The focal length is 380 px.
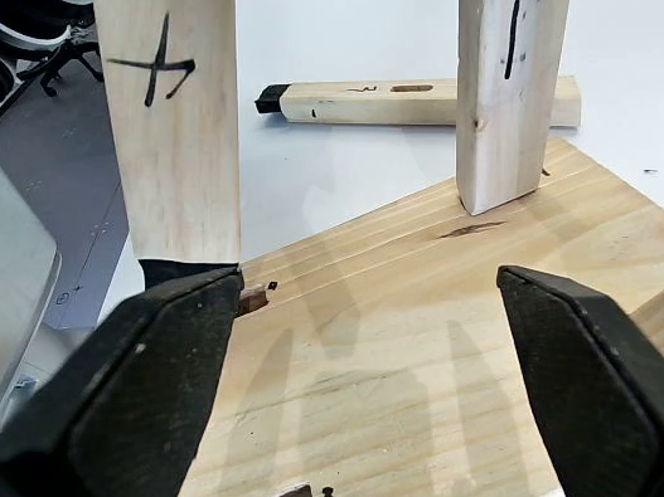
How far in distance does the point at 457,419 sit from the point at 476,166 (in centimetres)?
11.1

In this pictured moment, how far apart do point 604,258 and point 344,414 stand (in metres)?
0.120

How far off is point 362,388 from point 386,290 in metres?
0.047

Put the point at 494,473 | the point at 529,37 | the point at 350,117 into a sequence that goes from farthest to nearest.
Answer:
the point at 350,117, the point at 529,37, the point at 494,473

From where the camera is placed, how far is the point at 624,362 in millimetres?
54

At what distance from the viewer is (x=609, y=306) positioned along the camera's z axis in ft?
0.218

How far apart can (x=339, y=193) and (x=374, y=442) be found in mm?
168

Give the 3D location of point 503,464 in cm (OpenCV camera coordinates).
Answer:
(5.1, 6.4, 10.9)

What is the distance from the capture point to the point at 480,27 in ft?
0.473

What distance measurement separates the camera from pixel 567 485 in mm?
65

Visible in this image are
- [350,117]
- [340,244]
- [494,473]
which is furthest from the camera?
[350,117]

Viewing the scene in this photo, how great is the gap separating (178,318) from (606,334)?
0.076 meters

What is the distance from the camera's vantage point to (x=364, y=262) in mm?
187

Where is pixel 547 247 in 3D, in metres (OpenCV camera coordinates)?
(0.093, -0.001, 0.160)

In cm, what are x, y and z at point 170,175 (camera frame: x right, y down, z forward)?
(-5.5, -2.5, 13.6)

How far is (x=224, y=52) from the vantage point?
123 mm

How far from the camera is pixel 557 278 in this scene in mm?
85

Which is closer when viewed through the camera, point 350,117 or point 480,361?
point 480,361

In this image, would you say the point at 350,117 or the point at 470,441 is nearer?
the point at 470,441

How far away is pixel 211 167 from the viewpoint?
5.35 inches

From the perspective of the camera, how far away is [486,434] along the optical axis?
11.5cm

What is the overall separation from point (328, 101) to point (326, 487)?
10.59 inches
